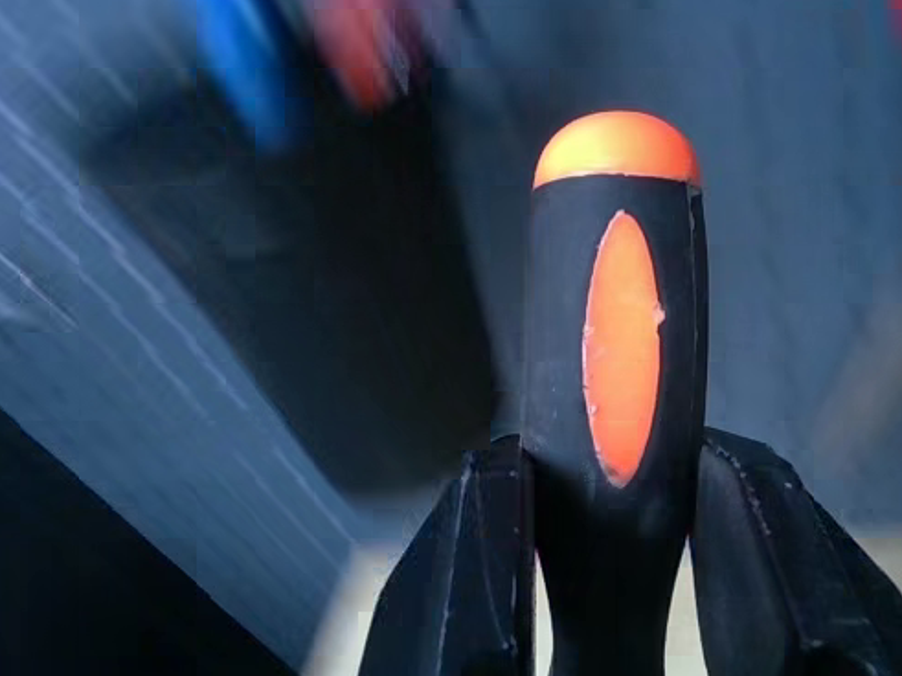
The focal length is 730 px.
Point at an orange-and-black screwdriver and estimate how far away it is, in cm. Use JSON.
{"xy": [616, 298], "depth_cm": 9.0}
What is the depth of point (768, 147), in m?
0.230
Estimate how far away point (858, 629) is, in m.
0.066
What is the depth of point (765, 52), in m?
0.206
